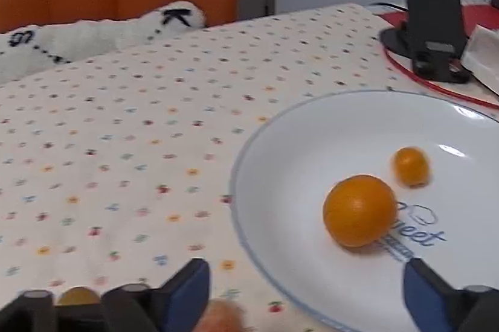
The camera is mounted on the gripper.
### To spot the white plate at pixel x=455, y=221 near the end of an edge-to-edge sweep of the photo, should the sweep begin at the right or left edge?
left

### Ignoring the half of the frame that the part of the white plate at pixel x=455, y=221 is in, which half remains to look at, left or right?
left

